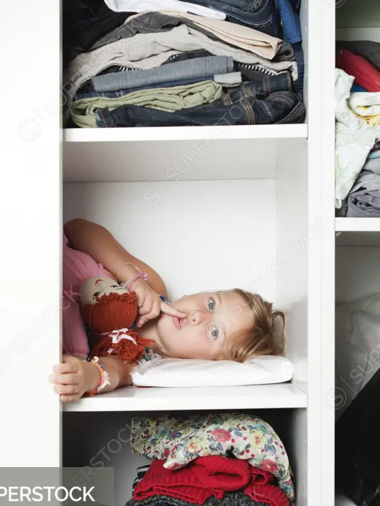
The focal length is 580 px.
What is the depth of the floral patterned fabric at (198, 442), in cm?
109.4
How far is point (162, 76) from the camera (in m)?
1.133
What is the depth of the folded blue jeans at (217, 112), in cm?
108.4
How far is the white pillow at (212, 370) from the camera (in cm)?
113.0
